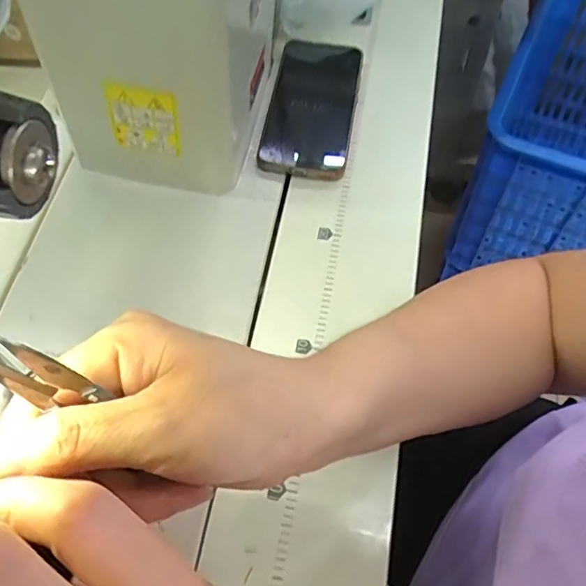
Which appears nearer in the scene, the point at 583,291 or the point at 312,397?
the point at 312,397

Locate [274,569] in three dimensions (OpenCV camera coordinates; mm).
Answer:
(-11, 166, 335)

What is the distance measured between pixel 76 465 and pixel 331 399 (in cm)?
9.1

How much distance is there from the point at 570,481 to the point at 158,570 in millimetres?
164

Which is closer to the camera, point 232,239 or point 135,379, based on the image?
point 135,379

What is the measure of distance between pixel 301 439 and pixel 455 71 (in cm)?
100.4

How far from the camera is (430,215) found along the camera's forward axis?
1366mm

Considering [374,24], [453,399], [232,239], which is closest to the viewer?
[453,399]

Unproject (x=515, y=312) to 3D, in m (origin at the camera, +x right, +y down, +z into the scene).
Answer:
(0.128, 0.011, 0.321)

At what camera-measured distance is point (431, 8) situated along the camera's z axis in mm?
546

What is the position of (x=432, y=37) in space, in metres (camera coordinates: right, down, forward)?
(0.137, -0.251, 0.547)

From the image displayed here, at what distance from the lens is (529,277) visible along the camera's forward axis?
33.9 cm

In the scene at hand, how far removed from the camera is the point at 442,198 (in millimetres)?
1335

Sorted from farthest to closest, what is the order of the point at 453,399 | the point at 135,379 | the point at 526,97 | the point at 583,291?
the point at 526,97, the point at 583,291, the point at 453,399, the point at 135,379

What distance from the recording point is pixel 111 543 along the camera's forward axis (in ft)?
0.47

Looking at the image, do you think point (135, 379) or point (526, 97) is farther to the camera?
point (526, 97)

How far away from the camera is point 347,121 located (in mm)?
505

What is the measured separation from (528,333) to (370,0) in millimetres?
396

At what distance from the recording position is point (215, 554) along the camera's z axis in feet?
1.11

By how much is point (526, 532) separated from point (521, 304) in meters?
0.14

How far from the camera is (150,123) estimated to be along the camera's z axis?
39.6 cm

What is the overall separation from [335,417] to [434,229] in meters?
1.25

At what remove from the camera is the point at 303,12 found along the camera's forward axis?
21.08 inches
